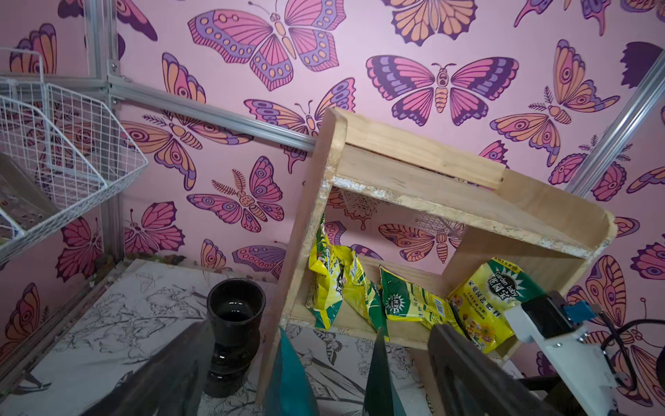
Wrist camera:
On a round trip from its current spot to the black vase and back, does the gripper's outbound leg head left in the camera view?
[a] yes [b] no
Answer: a
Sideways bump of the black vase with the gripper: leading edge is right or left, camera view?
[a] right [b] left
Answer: b
